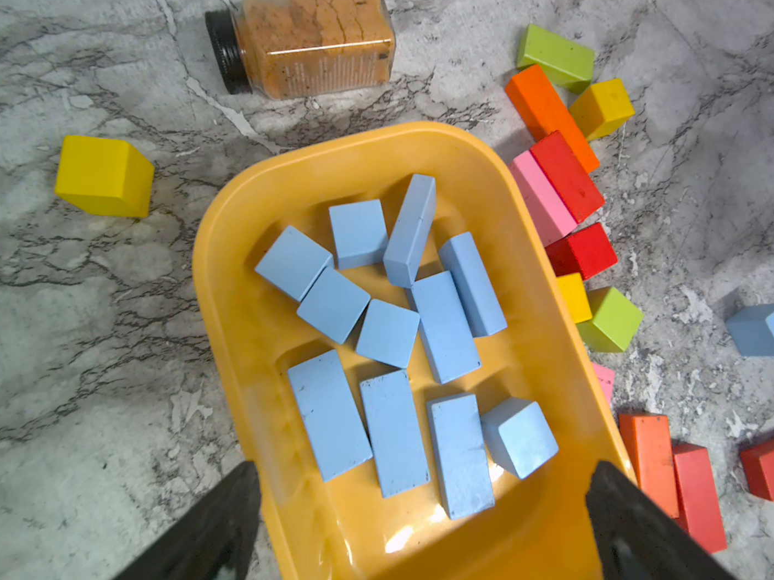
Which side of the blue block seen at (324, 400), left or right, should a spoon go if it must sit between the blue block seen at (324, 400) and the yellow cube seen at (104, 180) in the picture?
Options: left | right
left
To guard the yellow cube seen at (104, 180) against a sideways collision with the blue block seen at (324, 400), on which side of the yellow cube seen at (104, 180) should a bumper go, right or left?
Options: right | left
right
